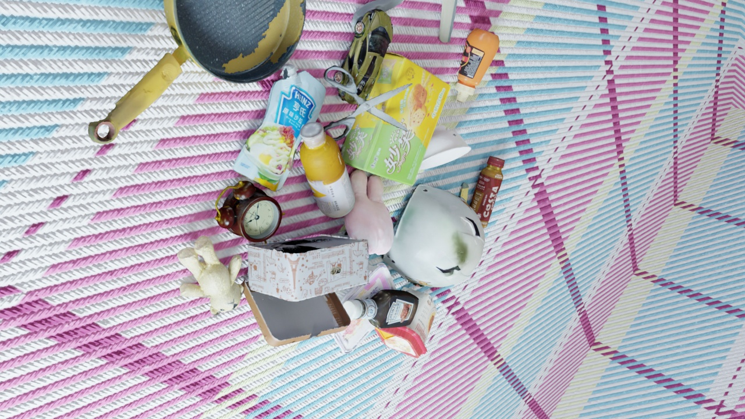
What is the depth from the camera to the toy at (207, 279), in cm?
81.1
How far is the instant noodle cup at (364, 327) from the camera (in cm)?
109.7
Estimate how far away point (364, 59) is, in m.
0.860
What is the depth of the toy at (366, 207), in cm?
100.1
